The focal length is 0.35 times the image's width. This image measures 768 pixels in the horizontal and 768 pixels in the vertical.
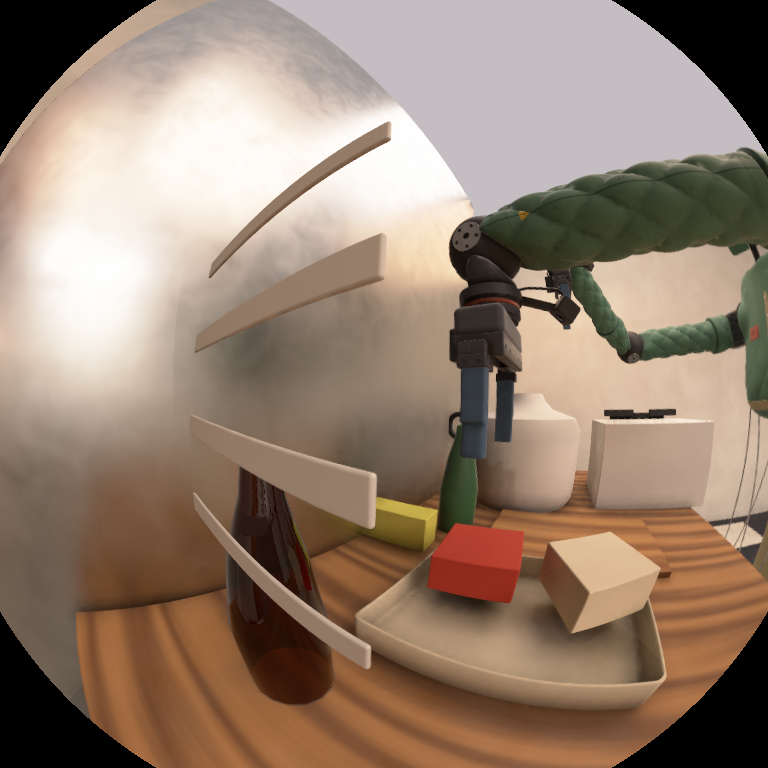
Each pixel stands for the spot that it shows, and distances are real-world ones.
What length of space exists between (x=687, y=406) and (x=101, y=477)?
121.49 inches

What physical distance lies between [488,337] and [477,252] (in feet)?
0.323

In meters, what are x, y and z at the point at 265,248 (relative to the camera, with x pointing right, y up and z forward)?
(-0.153, 0.175, 0.294)

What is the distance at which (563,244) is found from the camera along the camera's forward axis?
0.181 m

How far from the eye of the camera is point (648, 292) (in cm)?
149.8

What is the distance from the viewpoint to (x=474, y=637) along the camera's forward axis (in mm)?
168

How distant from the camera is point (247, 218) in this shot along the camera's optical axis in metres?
0.266

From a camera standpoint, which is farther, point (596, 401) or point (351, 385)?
point (596, 401)

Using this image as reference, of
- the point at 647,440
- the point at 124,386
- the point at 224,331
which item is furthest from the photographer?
the point at 647,440

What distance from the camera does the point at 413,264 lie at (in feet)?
1.962

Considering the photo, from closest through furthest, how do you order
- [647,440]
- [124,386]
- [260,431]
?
[124,386]
[260,431]
[647,440]

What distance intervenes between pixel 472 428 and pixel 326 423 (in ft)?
0.775

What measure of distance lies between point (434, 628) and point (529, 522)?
1.064 feet

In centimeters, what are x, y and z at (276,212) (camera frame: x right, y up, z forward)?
(-4.4, 7.0, 8.9)

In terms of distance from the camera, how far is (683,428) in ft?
1.055

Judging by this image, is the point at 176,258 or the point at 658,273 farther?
the point at 658,273

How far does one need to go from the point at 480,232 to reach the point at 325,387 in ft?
0.936

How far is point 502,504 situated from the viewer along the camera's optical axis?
0.509m

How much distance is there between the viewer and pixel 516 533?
0.841 ft

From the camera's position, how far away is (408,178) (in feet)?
1.975

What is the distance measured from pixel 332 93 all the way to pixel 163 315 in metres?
0.629

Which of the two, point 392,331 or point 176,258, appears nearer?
point 176,258

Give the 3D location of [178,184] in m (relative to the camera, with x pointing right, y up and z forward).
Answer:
(-0.236, 0.229, 0.182)
